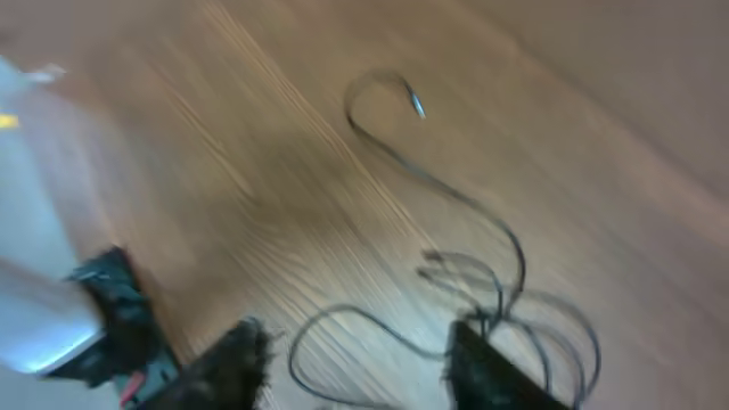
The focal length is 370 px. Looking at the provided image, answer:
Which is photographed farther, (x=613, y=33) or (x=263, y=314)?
(x=613, y=33)

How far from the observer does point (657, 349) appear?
461 mm

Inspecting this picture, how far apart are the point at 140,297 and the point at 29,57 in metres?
0.516

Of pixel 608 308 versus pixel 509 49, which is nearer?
pixel 608 308

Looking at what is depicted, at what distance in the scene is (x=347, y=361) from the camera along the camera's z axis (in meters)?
0.471

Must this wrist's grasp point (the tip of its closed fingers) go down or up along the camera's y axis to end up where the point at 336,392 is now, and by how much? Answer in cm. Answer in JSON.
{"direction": "down", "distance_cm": 20.1}

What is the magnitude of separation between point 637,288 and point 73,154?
0.884 meters

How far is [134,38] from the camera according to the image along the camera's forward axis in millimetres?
715

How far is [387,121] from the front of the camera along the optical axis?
61.2cm

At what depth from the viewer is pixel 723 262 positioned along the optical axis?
0.499 m

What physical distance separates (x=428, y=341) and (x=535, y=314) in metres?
0.146

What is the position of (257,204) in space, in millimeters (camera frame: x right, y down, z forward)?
(-157, 2, 564)

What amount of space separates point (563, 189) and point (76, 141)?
31.32 inches

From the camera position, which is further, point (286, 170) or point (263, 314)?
point (286, 170)

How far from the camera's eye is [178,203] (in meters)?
0.570

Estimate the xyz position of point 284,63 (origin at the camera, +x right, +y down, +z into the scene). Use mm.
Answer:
(-140, -255, 672)

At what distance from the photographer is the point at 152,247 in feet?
1.784

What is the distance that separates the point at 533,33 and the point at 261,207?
55.6cm

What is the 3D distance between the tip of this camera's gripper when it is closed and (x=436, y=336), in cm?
41.9

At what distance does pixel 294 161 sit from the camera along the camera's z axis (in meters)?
0.590

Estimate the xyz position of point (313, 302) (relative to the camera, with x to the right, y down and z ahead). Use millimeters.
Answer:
(-64, 135, 503)

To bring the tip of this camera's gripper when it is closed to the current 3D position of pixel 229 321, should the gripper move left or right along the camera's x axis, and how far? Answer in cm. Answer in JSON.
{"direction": "left", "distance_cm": 17.8}

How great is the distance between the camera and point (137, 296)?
1.620ft

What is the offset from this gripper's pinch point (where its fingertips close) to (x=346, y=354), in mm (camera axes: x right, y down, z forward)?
(-18, 160, 380)

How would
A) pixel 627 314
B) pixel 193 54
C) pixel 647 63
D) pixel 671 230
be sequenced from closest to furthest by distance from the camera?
pixel 627 314 < pixel 671 230 < pixel 647 63 < pixel 193 54

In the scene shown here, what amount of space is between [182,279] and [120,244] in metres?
0.119

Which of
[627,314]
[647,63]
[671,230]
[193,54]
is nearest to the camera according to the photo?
[627,314]
